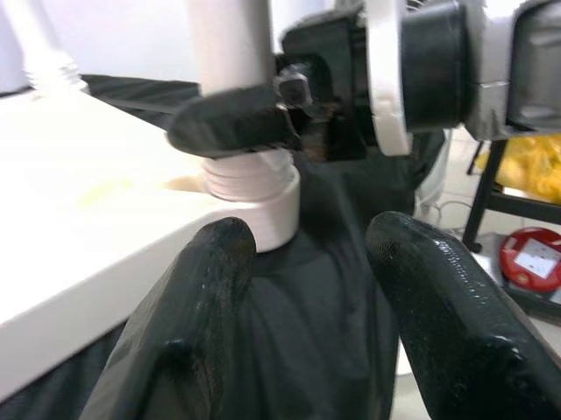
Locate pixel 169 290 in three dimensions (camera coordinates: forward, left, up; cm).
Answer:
(6.3, 2.0, -1.4)

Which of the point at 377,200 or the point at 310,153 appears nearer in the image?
the point at 310,153

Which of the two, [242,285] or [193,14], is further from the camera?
[193,14]

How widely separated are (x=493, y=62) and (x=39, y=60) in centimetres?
56.6

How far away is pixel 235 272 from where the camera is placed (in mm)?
80

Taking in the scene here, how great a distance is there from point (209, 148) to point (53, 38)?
1.589 ft

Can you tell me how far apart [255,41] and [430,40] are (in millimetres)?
73

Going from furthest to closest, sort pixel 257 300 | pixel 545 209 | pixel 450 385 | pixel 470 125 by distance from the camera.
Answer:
pixel 545 209 → pixel 257 300 → pixel 470 125 → pixel 450 385

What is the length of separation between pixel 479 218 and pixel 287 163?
0.85 m

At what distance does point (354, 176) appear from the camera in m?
0.28

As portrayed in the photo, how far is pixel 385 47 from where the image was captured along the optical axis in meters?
0.12

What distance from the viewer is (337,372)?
0.15m

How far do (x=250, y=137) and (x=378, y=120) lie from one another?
51 millimetres

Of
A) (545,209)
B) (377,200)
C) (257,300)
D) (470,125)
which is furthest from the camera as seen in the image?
(545,209)

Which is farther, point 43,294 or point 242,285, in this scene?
point 43,294

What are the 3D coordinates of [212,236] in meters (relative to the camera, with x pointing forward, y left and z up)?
(0.081, 0.016, -0.006)

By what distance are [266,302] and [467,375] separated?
0.12 meters

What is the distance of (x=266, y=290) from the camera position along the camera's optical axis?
181mm

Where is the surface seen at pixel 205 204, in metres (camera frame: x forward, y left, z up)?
(0.199, 0.043, 0.004)

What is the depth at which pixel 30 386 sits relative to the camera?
146mm

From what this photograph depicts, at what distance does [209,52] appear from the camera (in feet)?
0.51

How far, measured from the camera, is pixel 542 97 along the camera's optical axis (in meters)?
0.10

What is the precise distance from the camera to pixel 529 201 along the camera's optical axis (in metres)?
0.81
